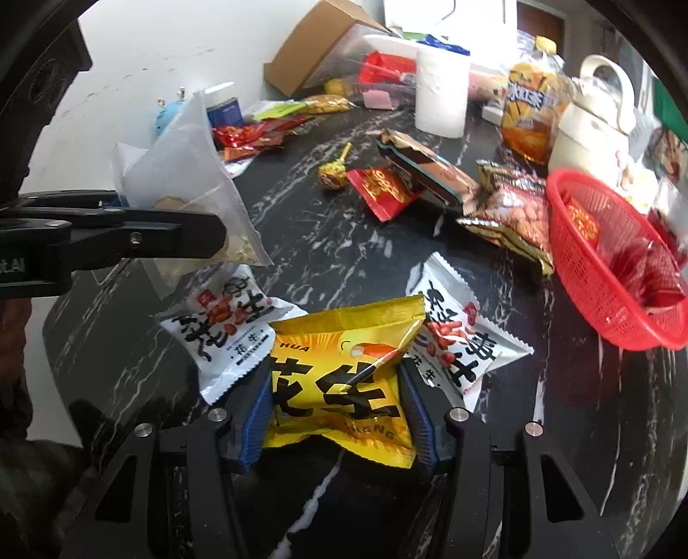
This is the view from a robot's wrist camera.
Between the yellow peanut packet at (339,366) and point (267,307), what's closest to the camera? The yellow peanut packet at (339,366)
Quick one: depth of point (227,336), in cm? 13 centimeters
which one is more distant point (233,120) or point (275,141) Point (233,120)
